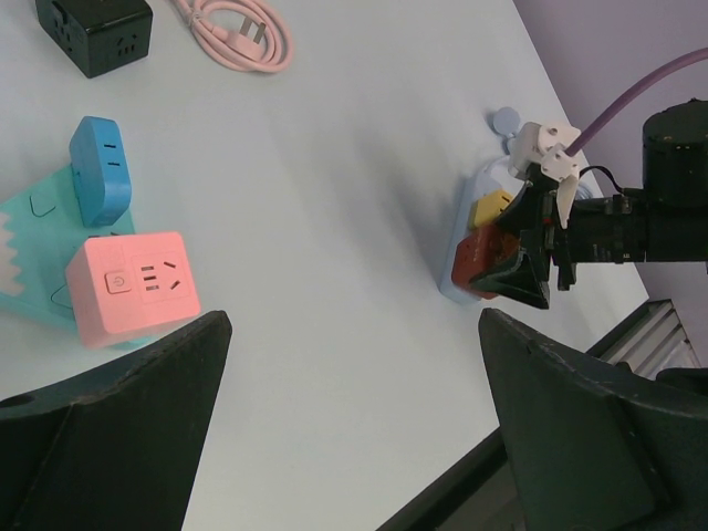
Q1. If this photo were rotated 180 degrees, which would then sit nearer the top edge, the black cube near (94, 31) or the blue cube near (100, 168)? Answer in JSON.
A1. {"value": "the blue cube"}

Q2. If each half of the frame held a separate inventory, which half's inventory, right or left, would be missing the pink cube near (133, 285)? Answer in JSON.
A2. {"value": "right"}

